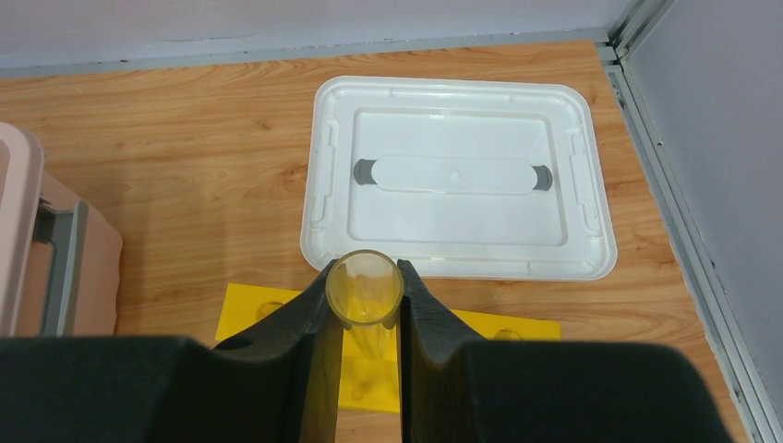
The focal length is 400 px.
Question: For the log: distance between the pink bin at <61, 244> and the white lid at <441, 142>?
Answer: 12.9 inches.

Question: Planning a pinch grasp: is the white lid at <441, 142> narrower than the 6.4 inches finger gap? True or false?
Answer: False.

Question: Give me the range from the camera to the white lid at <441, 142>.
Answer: 16.5 inches.

